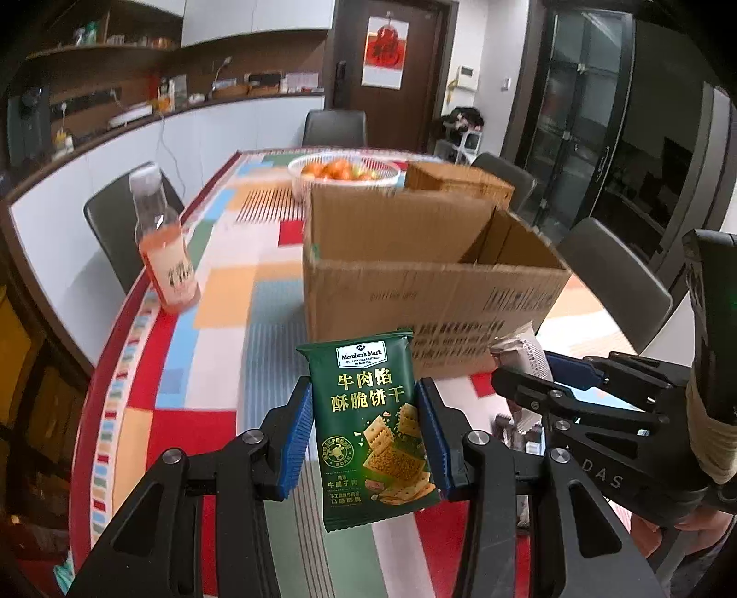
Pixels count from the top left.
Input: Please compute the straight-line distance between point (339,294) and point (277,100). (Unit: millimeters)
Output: 1931 mm.
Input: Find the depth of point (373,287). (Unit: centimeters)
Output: 18.5 cm.
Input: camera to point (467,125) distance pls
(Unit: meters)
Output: 1.752 m.
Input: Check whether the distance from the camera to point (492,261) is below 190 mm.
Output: Nope.
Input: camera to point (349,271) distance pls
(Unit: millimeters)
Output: 174 mm.
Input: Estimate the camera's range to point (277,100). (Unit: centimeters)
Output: 140.9 cm.
